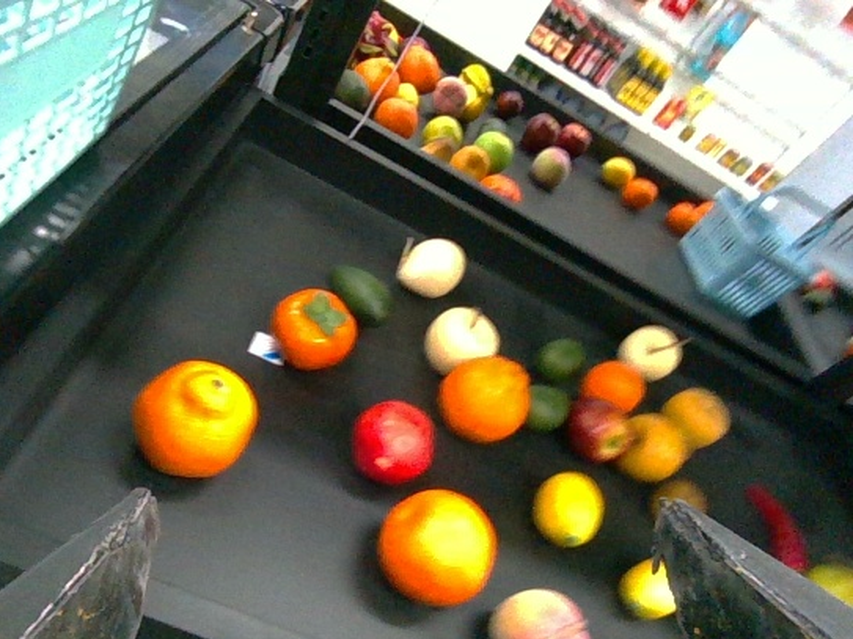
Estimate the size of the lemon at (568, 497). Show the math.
Actual size ≈ 8.1 cm
Opposite edges: (568, 471), (568, 547)
Apparent size = 547 − 471 = 76 px
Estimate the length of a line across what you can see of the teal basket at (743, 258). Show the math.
Actual size ≈ 26.6 cm
Opposite edges: (712, 209), (805, 282)
Apparent size = √((805 − 712)² + (282 − 209)²) = 118 px
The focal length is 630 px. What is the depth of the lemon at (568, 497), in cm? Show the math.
Depth = focal length × actual size / apparent size = 630 × 8.1 / 76 = 67.1 cm
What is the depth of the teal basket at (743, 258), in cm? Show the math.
Depth = focal length × actual size / apparent size = 630 × 26.6 / 118 = 142.0 cm
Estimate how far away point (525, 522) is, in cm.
67.7
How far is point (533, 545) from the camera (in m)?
0.659
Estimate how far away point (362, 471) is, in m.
0.616
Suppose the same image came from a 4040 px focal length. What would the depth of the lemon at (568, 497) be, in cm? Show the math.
Depth = focal length × actual size / apparent size = 4040 × 8.1 / 76 = 430.6 cm
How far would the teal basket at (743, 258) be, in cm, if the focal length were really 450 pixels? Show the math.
Depth = focal length × actual size / apparent size = 450 × 26.6 / 118 = 101.4 cm
